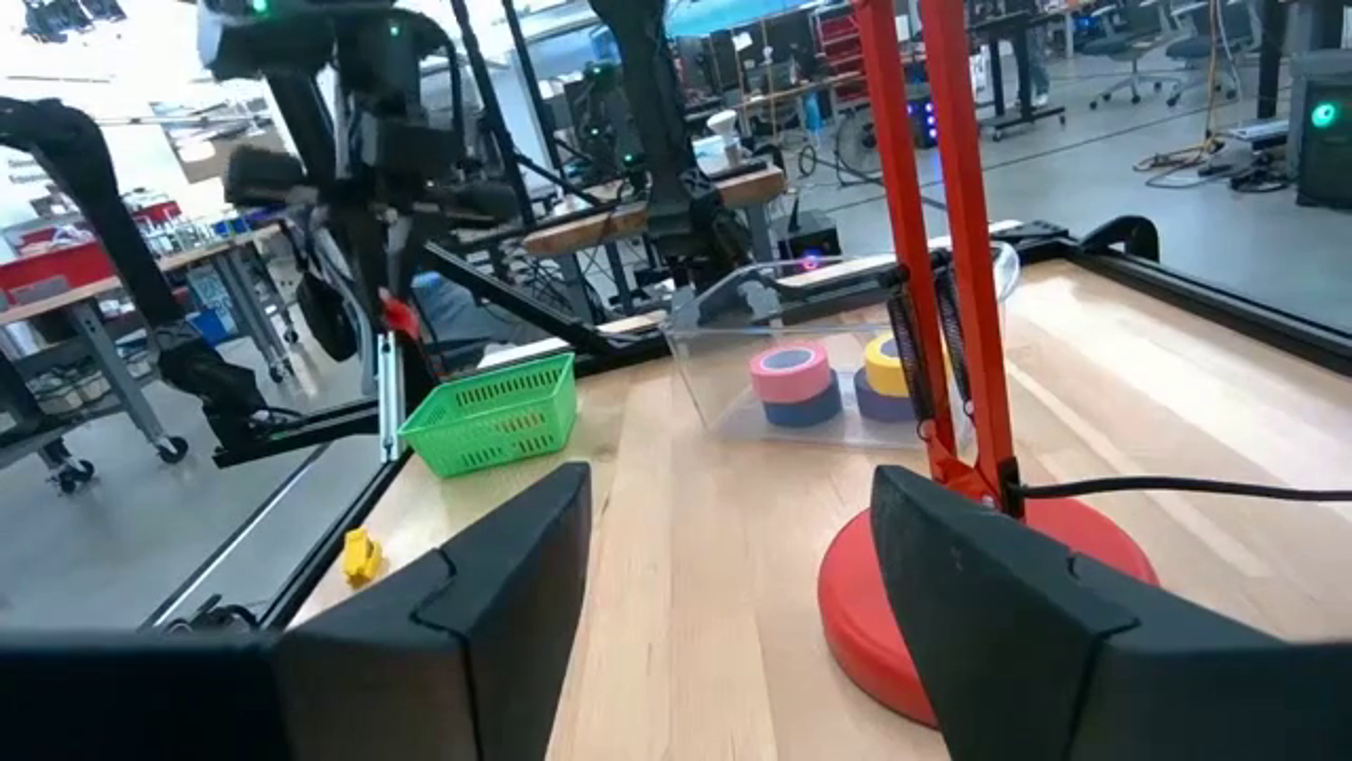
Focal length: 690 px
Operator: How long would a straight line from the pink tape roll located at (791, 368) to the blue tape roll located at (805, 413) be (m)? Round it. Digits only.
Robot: 0.04
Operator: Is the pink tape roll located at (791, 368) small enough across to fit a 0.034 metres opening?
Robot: No
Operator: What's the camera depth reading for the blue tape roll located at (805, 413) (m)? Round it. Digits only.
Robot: 0.50
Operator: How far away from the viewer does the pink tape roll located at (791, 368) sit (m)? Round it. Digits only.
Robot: 0.48
